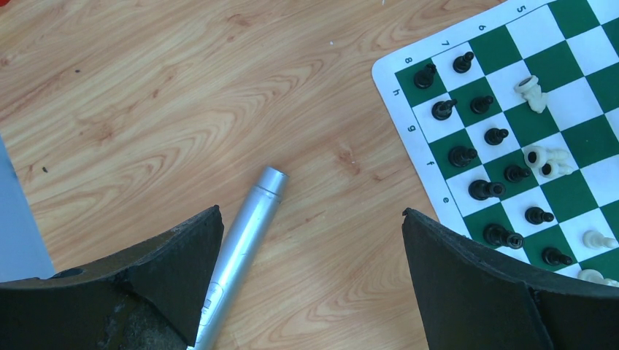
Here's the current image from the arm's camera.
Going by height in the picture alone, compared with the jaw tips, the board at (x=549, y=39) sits higher.
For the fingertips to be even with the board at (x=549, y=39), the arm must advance 19.9 cm.
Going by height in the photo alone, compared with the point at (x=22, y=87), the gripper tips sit lower.
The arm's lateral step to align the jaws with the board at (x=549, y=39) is 21.5 cm right.
